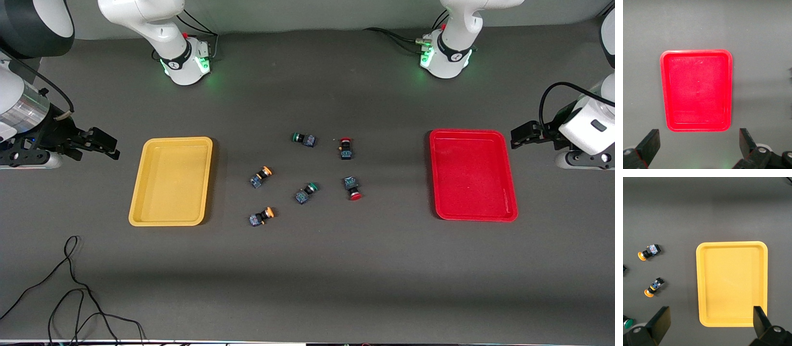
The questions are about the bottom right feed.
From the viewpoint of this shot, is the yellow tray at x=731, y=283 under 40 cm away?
No.

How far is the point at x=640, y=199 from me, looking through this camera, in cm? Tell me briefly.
57.5 cm, roughly.

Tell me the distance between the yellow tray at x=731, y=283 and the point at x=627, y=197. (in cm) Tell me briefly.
About 53.7 cm, straight-line.

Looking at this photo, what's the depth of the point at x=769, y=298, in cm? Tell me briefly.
55.5 cm from the camera.

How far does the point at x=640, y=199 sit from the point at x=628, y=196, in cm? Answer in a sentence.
They're about 4.9 cm apart.

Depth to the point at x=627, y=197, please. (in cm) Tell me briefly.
58.1 cm.

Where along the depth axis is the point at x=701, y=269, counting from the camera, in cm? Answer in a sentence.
It's roughly 55.1 cm from the lens.

